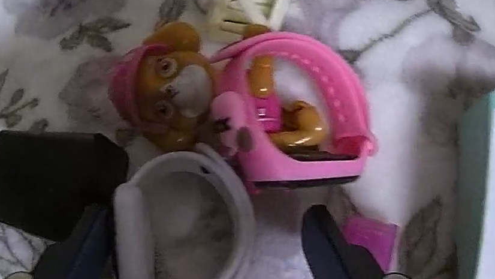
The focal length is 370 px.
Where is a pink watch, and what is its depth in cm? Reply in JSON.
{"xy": [242, 123], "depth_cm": 10.2}
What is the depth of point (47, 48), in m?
0.18
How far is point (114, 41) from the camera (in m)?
0.18
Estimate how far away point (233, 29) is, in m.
0.15
